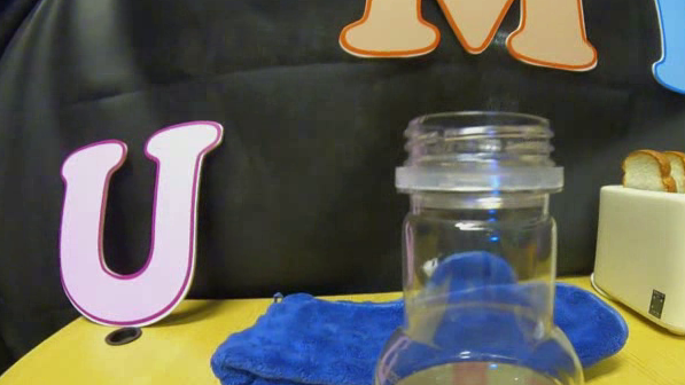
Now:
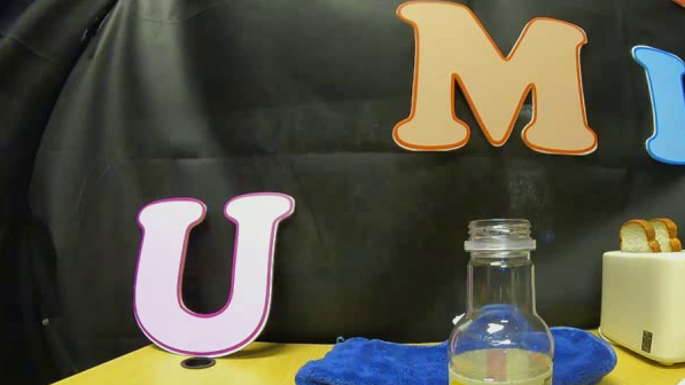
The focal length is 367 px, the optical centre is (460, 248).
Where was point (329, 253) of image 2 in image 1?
[264, 190]
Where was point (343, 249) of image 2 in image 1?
[280, 183]
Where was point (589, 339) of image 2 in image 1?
[591, 303]
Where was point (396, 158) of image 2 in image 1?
[344, 70]
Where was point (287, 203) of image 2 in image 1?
[214, 132]
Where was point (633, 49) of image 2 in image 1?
out of view
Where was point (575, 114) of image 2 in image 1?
[572, 25]
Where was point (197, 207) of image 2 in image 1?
[118, 149]
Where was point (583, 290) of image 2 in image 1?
[571, 232]
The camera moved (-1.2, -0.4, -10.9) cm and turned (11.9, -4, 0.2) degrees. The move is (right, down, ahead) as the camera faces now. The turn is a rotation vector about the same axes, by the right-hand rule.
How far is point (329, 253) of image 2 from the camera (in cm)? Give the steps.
Same point in image 1: (264, 190)
Lens distortion: too large to triangulate
Estimated depth ≈ 52.9 cm
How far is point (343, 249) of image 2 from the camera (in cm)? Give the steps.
Same point in image 1: (280, 183)
Lens distortion: too large to triangulate
Estimated depth ≈ 53.2 cm
